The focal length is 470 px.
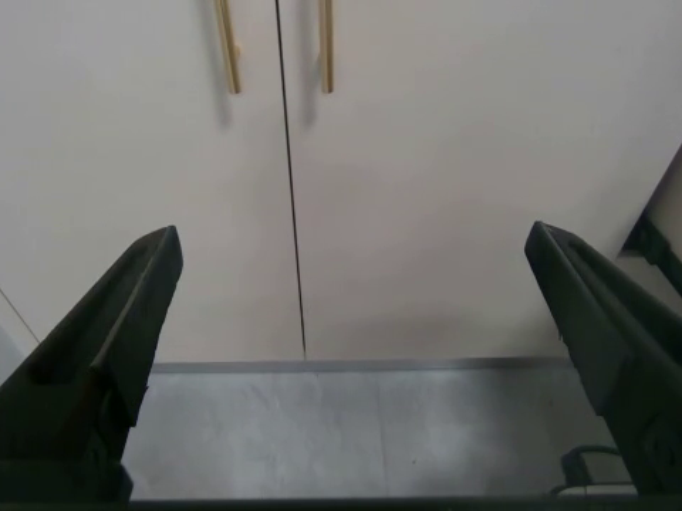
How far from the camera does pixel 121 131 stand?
45.2 cm

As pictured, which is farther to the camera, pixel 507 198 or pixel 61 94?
pixel 507 198

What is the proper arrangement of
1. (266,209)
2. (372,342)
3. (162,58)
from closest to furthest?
(162,58) → (266,209) → (372,342)

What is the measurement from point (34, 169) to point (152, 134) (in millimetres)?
141

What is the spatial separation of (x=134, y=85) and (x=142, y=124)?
4.0 centimetres

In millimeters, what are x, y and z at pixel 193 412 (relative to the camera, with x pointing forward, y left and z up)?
(832, 269, -287)

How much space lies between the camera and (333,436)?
804mm

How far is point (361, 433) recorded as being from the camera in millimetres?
809

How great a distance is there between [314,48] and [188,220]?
0.812 feet

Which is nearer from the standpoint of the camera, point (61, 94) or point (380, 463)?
point (61, 94)

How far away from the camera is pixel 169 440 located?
79.1 centimetres

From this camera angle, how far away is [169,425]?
810mm

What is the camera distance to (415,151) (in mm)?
491

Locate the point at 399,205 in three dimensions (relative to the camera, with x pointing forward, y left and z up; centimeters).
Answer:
(54.2, -6.9, 5.9)

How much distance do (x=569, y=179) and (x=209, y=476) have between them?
693mm

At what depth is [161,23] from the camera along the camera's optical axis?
1.263ft

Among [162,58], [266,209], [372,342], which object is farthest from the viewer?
[372,342]

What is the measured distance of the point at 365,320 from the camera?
0.696m

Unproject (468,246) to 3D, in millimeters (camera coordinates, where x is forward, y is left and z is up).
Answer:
(595, -162, 12)

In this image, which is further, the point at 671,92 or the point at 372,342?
the point at 372,342

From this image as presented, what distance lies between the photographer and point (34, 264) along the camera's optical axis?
0.571 m

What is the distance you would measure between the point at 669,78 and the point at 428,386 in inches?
24.16

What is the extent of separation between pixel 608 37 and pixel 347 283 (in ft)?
1.284
